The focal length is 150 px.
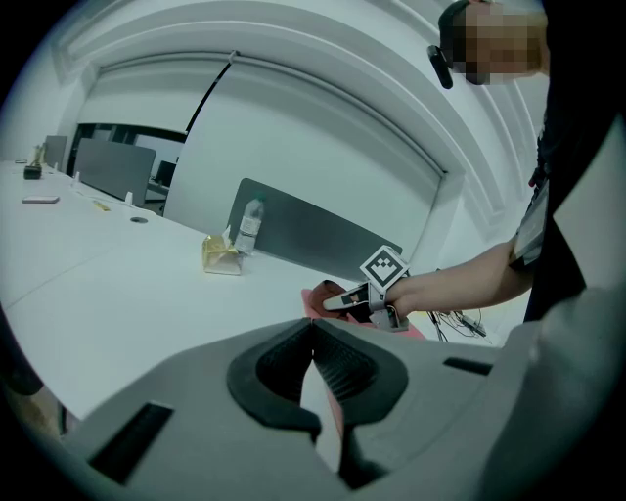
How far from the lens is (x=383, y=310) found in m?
0.250

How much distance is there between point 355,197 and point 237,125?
0.795 m

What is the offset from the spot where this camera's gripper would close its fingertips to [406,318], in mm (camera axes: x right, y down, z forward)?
(181, 89, 144)

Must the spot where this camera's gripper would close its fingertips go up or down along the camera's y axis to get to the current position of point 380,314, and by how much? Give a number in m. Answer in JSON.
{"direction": "down", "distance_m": 0.073}

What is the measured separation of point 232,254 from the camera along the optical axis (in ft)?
1.106

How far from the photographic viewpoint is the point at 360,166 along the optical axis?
0.809 m

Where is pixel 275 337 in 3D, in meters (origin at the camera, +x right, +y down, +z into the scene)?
(-0.022, 0.051, 0.076)

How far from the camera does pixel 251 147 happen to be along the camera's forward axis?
0.661 meters

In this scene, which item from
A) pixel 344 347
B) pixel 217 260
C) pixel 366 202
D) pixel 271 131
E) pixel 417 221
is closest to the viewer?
pixel 344 347

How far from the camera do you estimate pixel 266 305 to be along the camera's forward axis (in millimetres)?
303

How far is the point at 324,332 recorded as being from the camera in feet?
0.300

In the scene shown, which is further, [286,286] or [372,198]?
[372,198]

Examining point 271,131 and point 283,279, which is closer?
point 283,279

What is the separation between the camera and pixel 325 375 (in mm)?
89

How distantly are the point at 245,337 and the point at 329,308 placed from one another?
0.259 metres

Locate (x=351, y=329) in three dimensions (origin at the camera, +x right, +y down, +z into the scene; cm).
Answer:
(2.5, 5.3, 8.9)

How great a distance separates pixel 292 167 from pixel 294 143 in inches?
5.56

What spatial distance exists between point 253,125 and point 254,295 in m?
0.853

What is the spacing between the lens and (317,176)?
2.546 ft

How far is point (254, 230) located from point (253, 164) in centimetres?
46.5

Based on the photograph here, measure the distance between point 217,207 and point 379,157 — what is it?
101.9 cm

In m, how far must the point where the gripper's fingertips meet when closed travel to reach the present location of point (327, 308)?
0.220

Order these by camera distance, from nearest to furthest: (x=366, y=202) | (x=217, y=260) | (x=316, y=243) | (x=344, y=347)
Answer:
(x=344, y=347) → (x=217, y=260) → (x=316, y=243) → (x=366, y=202)

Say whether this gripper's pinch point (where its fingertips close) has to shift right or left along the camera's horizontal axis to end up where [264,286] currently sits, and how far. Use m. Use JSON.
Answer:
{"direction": "left", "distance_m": 0.136}

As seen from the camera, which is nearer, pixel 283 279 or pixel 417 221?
pixel 283 279

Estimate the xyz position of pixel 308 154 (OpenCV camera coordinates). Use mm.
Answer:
(-27, -524, 732)

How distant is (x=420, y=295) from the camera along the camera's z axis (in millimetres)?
216
